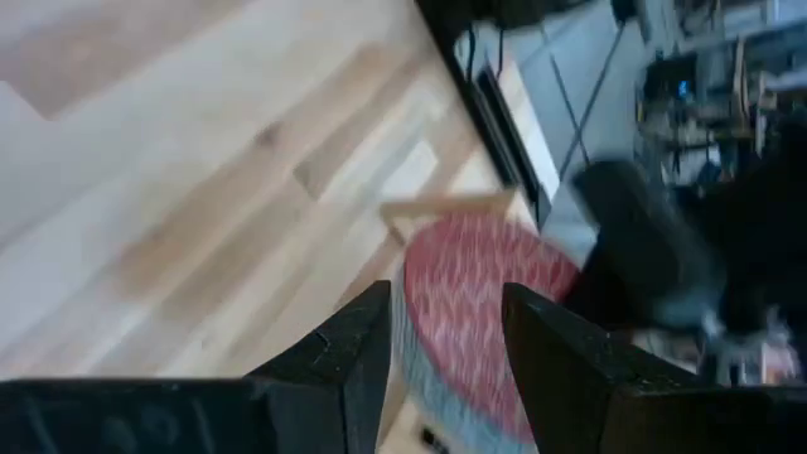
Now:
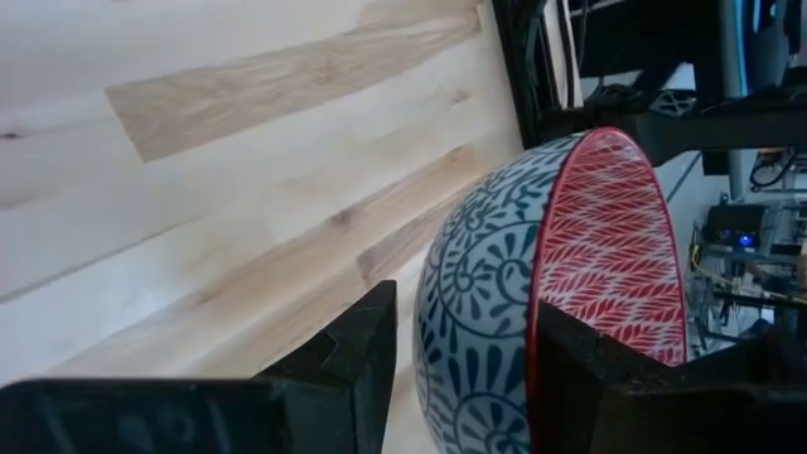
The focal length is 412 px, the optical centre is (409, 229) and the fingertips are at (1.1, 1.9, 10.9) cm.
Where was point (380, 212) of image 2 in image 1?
[303, 123]
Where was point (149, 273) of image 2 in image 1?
[91, 229]
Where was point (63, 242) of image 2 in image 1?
out of view
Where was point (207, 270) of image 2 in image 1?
[147, 214]
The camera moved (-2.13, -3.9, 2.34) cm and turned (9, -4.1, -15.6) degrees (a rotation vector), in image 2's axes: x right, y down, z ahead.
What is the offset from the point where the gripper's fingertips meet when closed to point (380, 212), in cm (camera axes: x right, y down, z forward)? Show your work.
Match in image 1: (303, 123)
Lens distortion: small
Without the rotation = (303, 123) rotated by (-9, 4.1, 15.6) degrees = (359, 171)
Parallax in y = 171 − 212 = -41 px
Pixels from centre = 171 − 229 = -58 px
Depth = (focal length × move down − pixels from centre × move ahead) / parallax = (412 × (-3.9) − (-58) × 2.34) / (-41) = (-1606.8 − (-135.72)) / (-41) = -1471.08 / (-41) = 35.9 cm
Right of the camera = (x − centre x) × depth / focal length = (380 − 409) × 35.9 / 412 = -2.5 cm
Down from the camera = (y − centre y) × depth / focal length = (212 − 229) × 35.9 / 412 = -1.5 cm
From the fingertips = (right, down, depth) − fingertips = (-2.5, -1.5, 35.9) − (1.1, 1.9, 10.9) = (-3.6, -3.4, 25.0) cm
Would the fingertips close on that exact spot? no
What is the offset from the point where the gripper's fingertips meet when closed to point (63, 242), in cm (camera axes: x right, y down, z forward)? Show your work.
Match in image 1: out of view, so can't triangulate
Depth ≈ 22.1 cm
Right of the camera ≈ -18.8 cm
Down from the camera ≈ 0.7 cm
From the fingertips = (right, down, depth) − fingertips = (-18.8, 0.7, 22.1) − (1.1, 1.9, 10.9) = (-19.9, -1.2, 11.2) cm
Would the fingertips close on that exact spot? no
